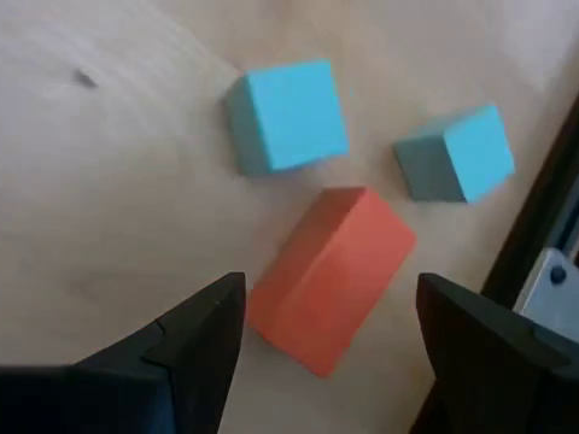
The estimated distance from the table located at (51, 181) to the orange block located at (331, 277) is 9.3 cm.
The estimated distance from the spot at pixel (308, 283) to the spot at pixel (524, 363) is 7.0 cm.
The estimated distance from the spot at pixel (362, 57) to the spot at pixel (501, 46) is 7.8 cm.
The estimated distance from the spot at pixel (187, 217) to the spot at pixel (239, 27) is 7.0 cm.
